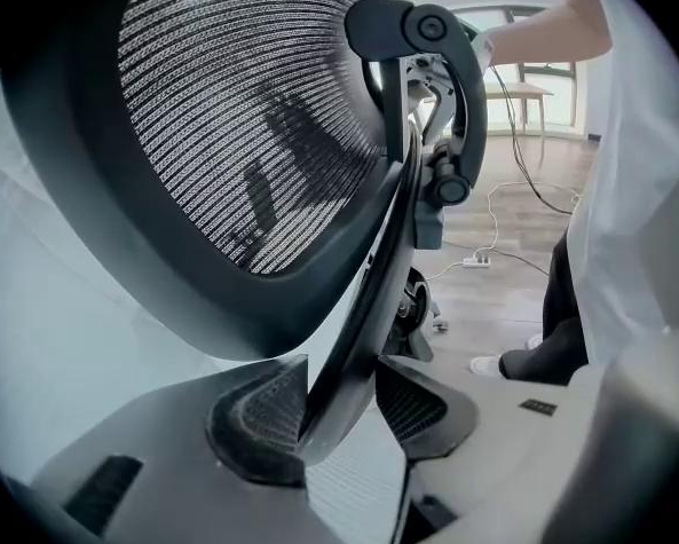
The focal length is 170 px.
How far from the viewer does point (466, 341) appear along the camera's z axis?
0.87 metres

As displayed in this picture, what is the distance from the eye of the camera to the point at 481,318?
2.931 feet

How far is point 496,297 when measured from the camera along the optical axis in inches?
35.58

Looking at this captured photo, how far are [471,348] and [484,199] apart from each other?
1419 millimetres

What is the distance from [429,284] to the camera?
46.99 inches

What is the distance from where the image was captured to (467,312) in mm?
961

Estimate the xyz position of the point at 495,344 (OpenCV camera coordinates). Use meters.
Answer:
(0.932, 0.435, 0.777)

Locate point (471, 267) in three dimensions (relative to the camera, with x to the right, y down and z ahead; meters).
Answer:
(0.975, -0.034, 1.095)

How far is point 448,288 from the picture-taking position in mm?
1110

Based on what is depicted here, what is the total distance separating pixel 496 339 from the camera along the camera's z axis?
0.79 meters

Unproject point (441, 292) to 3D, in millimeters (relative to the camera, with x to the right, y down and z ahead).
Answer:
(726, 148, 1121)

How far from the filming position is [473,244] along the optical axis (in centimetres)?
117.6

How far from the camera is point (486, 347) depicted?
79.7 cm
